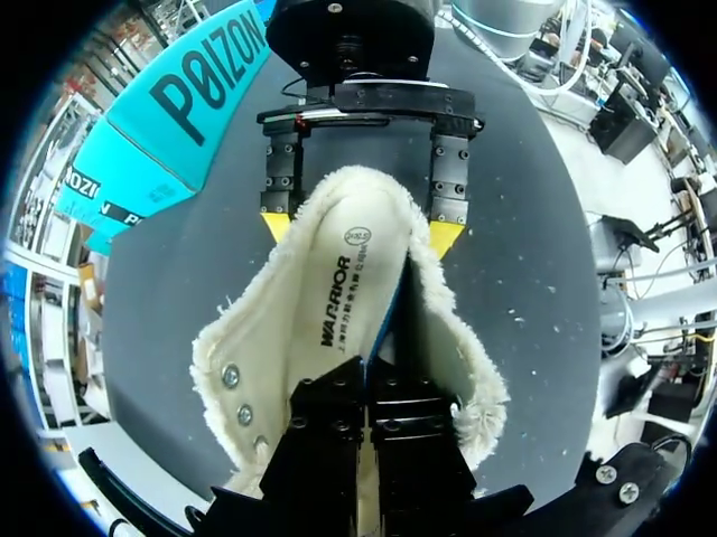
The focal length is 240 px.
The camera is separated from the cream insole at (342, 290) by one hundred twenty-four millimetres.
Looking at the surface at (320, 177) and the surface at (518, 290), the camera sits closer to the surface at (518, 290).
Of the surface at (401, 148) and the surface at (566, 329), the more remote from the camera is the surface at (401, 148).
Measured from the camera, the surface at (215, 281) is one hundred seventy-seven millimetres away.
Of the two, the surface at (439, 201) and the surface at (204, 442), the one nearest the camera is the surface at (439, 201).
